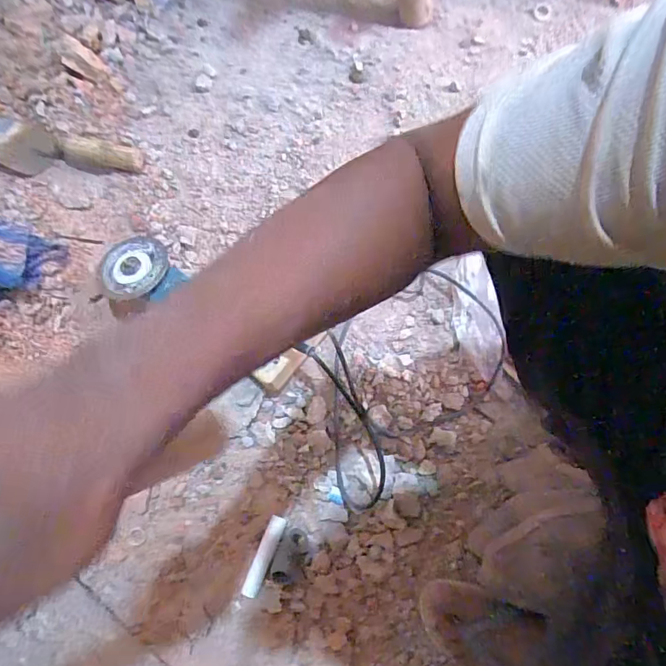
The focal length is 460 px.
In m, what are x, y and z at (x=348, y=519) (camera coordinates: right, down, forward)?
(0.022, 0.262, 0.635)

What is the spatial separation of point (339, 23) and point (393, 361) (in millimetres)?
595

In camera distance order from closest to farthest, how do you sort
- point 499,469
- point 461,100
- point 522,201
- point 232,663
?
point 522,201
point 232,663
point 499,469
point 461,100

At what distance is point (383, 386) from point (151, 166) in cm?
52.3

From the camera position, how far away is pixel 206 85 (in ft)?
2.698

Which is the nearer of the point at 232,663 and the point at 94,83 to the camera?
the point at 232,663

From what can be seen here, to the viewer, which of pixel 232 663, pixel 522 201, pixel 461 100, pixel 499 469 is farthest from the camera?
pixel 461 100

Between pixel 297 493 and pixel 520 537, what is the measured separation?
29.4cm

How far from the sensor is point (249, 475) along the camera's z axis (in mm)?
637

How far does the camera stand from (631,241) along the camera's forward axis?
0.234 metres

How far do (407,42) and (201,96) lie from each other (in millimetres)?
365

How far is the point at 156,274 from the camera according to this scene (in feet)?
2.131

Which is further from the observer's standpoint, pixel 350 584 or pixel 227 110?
pixel 227 110

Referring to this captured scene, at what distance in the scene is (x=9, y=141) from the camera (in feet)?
2.587

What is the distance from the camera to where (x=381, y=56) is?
81.4 centimetres

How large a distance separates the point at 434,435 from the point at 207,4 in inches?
32.98

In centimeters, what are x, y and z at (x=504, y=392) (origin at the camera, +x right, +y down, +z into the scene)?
(24.9, 8.9, 67.2)

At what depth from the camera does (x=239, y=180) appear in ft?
2.551

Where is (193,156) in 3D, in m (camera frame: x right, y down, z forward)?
(-0.232, -0.292, 0.790)

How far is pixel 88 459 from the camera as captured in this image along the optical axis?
144mm

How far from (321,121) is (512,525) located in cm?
67.7

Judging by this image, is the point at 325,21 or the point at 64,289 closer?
the point at 64,289

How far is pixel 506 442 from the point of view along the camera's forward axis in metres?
0.663
